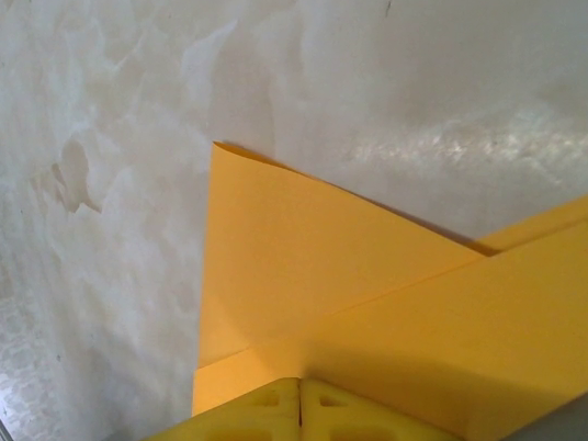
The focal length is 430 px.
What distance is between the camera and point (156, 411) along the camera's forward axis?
15.4cm

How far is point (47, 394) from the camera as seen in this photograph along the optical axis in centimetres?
28.1

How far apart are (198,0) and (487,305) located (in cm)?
8.2

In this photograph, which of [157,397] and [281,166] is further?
[157,397]

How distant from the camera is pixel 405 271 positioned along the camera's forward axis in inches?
2.70

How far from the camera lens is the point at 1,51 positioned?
0.646 feet

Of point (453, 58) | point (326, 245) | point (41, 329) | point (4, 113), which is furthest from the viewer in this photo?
point (41, 329)

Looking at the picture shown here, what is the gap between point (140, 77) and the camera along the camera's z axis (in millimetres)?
115

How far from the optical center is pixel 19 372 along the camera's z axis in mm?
341

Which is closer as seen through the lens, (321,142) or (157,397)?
(321,142)

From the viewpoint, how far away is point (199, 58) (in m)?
0.096

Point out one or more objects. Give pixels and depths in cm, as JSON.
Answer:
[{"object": "paper", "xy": [384, 300], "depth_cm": 7.2}]

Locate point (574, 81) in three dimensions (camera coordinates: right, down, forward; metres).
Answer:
(0.032, -0.016, 0.049)

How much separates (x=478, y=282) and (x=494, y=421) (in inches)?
0.85

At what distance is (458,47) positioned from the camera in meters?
0.057

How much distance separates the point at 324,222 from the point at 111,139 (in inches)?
3.44

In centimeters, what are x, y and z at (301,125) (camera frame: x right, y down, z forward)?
(0.1, -1.7, 7.9)

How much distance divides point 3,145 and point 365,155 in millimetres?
229
